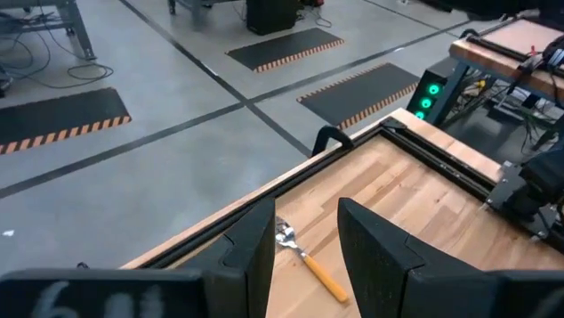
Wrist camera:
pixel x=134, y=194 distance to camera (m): 1.64
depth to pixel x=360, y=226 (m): 0.08
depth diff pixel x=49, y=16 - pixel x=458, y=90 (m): 0.84
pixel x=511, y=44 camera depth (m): 1.55
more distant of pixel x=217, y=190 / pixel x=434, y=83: pixel x=434, y=83
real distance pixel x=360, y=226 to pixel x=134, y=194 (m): 1.79
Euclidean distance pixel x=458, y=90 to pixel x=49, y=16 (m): 3.31
